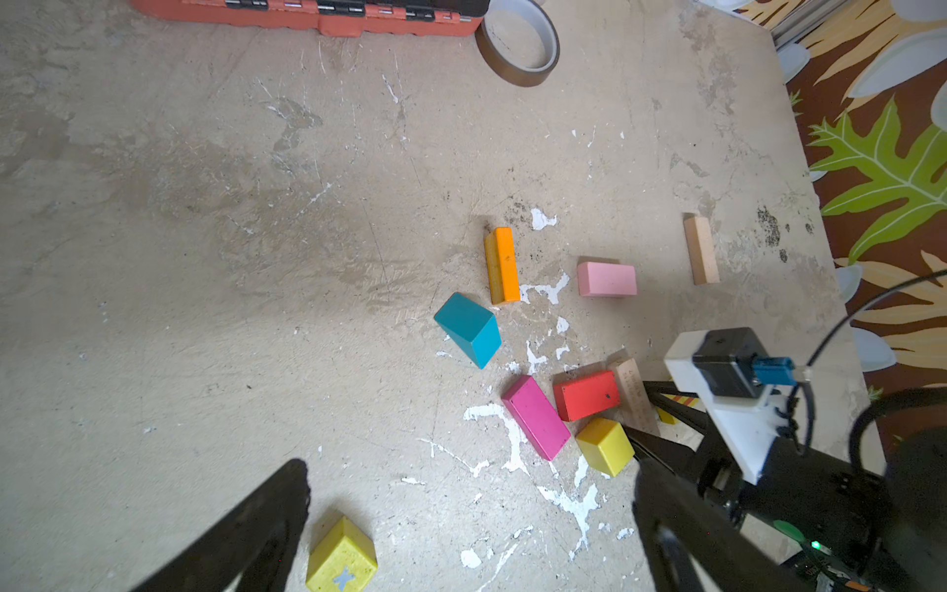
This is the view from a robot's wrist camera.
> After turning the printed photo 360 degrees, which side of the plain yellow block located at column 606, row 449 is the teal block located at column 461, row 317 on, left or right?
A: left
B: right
A
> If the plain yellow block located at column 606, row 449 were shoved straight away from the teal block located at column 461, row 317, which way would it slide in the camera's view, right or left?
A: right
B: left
A
